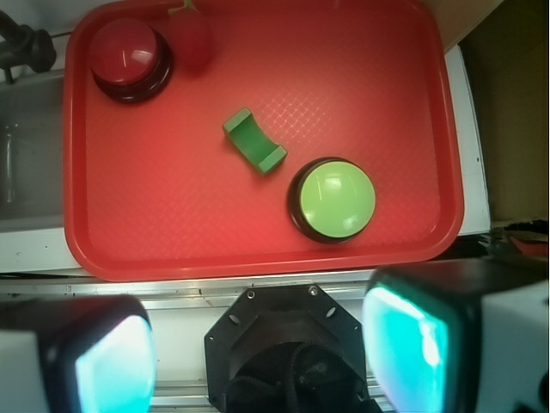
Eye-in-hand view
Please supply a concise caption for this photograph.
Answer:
Gripper facing a tray of assorted objects
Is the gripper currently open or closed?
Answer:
The gripper is open, with its two fingers set well apart.
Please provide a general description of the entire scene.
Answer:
The photograph looks down on a red tray with rounded corners, which holds two domed buttons with dark bases, a curved green block and a red item with a green top. A grey basin with a dark tap is partly visible on the left. Two gripper fingers with brightly lit cyan surfaces appear at the bottom.
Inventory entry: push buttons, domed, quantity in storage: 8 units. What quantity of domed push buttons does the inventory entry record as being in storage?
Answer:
8 units
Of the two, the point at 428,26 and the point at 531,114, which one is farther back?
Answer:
the point at 428,26
